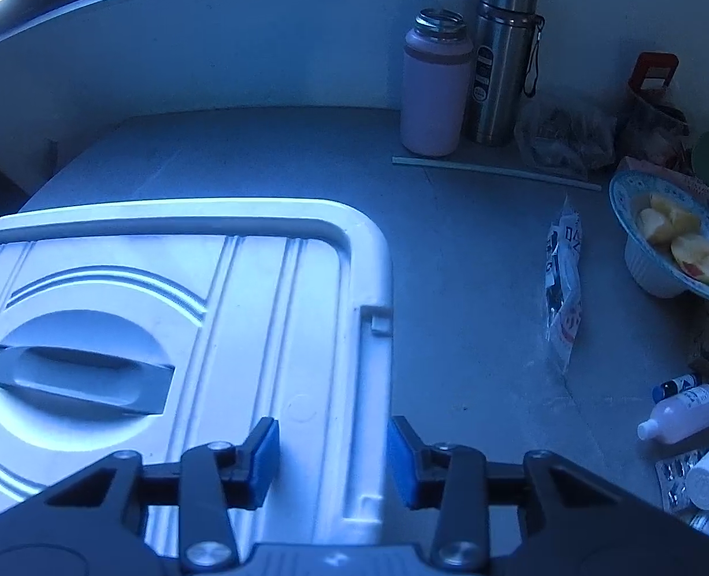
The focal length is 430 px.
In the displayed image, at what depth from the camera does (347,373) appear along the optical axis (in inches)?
6.98

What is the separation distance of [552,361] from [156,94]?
0.69 m

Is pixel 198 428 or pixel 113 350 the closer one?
pixel 198 428

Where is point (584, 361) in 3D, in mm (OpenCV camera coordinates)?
(224, 67, 374)

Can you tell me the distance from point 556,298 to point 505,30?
0.33 m

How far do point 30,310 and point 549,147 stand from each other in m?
0.59

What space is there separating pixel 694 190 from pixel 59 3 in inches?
41.06

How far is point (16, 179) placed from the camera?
76.6cm

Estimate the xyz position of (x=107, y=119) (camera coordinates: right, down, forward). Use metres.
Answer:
(-0.444, -0.319, 0.656)

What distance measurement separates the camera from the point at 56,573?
39mm

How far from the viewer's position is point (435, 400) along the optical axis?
35.7 centimetres

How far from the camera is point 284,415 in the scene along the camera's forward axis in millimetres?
168

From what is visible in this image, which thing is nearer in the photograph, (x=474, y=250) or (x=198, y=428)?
(x=198, y=428)

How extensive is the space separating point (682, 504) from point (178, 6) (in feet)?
2.78

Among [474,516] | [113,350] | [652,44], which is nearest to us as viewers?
[474,516]

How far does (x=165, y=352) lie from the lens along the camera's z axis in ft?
0.61

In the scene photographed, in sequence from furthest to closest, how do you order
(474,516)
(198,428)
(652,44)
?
1. (652,44)
2. (198,428)
3. (474,516)

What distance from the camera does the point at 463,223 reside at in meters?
0.48

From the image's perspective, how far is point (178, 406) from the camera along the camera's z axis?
17.0 centimetres

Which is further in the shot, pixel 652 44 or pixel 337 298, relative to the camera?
pixel 652 44

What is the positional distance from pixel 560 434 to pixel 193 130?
636mm

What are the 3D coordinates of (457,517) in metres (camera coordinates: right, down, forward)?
(0.018, 0.038, 0.064)

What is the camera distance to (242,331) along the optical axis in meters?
0.19
